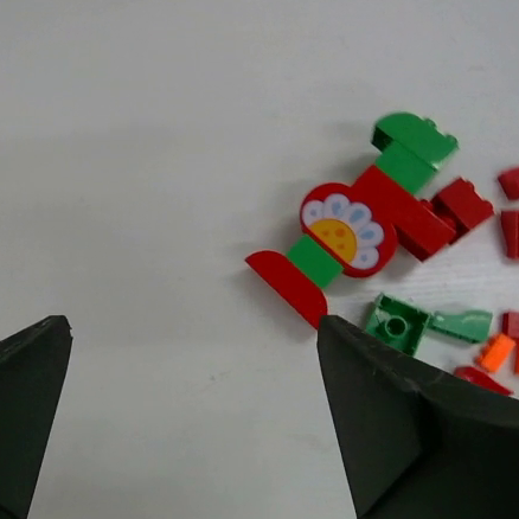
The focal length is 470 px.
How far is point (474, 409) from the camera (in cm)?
7.2
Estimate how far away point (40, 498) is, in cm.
30.2
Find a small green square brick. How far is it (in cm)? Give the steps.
Pixel: (306, 255)
Edges: (295, 243), (333, 279)
Span in pixels = sqrt((333 - 295)^2 + (279 - 243)^2) = 52 px
True span: about 3.1 cm
Depth = focal length * true span / span in pixels = 470 * 3.1 / 52 = 28.0 cm
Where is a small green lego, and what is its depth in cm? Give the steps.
Pixel: (469, 326)
Edges: (429, 326), (489, 326)
Span in pixels = 489 - 429 = 60 px
True span: about 3.4 cm
Depth = focal length * true span / span in pixels = 470 * 3.4 / 60 = 26.6 cm
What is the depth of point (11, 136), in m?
0.37
